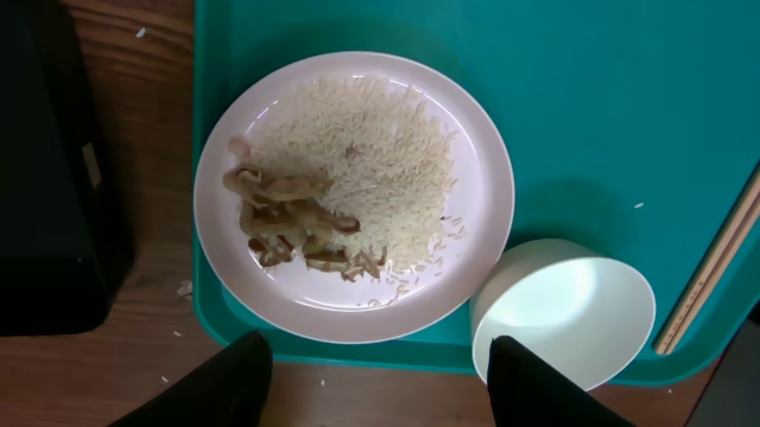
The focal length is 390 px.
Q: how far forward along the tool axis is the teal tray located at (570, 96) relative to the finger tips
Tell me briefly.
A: 0.166 metres forward.
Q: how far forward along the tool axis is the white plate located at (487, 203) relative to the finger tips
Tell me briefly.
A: 0.148 metres forward.
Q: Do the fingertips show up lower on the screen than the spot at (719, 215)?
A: Yes.
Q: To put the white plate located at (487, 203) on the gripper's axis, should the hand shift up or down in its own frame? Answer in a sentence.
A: In the gripper frame, the vertical direction toward the white plate located at (487, 203) is down.
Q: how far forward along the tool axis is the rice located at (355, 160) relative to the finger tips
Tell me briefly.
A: 0.138 metres forward.
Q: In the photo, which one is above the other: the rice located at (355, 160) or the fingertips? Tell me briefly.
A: In the photo, the rice located at (355, 160) is above the fingertips.
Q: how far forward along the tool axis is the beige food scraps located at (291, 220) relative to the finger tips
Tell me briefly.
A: 0.125 metres forward.
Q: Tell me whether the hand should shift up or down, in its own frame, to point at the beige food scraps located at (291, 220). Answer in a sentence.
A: In the tool frame, the vertical direction toward the beige food scraps located at (291, 220) is down.
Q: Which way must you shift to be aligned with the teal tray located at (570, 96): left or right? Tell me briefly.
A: Right, no doubt.
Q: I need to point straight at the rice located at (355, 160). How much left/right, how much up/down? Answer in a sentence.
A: Move 0.014 metres left and 0.004 metres up to align with the rice located at (355, 160).
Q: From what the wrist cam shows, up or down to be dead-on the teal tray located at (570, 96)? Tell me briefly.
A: Up in the wrist-cam view.
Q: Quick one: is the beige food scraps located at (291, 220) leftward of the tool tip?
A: yes
